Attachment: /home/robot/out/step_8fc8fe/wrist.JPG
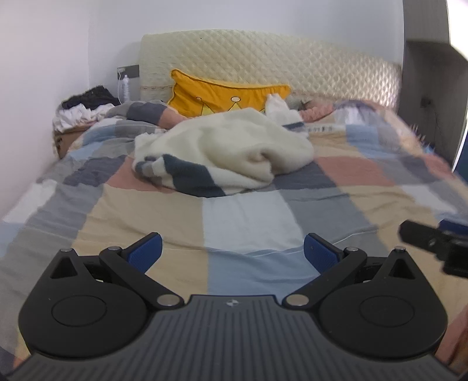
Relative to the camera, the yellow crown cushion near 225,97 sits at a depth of one thousand ninety-five millimetres.
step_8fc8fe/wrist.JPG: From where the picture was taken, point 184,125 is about seven hundred twenty-five millimetres away.
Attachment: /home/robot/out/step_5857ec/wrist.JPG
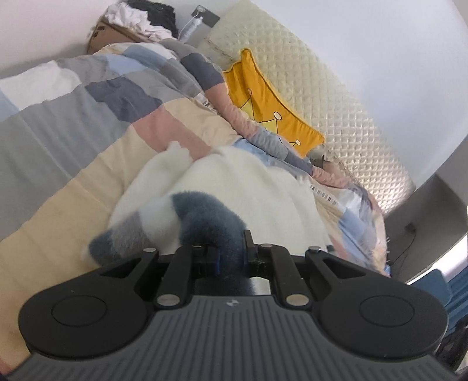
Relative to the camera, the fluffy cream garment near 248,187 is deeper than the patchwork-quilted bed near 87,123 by one hundred sixty-one millimetres.
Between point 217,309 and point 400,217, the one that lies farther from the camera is point 400,217.
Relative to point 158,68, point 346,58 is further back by four hundred thirty-two millimetres.
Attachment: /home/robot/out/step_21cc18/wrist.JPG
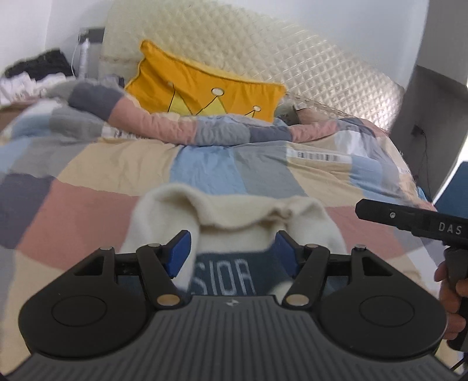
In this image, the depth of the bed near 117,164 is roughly four hundred twenty-seven millimetres.
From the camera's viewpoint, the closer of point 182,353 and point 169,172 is point 182,353.
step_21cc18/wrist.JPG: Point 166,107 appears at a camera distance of seven hundred seventeen millimetres.
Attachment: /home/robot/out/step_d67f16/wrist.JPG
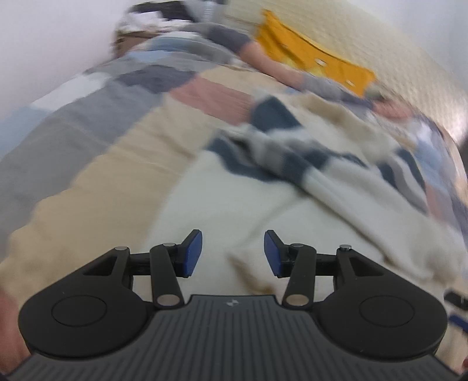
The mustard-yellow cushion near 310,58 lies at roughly eight hundred fifty-two millimetres from the camera.
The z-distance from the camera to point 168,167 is two hundred seventy-eight millimetres.
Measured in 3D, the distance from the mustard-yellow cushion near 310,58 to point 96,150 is nine hundred sixty-two millimetres.
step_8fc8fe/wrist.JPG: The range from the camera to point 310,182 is five hundred forty-five millimetres.
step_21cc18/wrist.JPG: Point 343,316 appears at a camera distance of forty-eight millimetres.
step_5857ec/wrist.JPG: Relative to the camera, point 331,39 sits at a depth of one thousand forty-two millimetres.
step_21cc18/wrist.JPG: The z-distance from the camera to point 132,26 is seven hundred thirty-four millimetres.
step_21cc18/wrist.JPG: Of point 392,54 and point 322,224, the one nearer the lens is point 322,224.
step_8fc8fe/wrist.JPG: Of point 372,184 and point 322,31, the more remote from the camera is point 322,31.
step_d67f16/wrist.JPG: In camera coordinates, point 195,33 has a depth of six hundred eighty-three millimetres.
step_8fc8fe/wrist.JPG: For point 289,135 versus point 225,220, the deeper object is point 289,135.
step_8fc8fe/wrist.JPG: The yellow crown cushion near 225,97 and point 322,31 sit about eight hundred forty-four millimetres from each other.
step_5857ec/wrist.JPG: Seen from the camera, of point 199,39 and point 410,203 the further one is point 410,203.
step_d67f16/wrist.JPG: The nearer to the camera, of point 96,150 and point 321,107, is point 96,150.
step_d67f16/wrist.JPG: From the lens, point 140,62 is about five hundred thirty-five millimetres away.
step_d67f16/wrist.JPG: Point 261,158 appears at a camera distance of three hundred four millimetres.
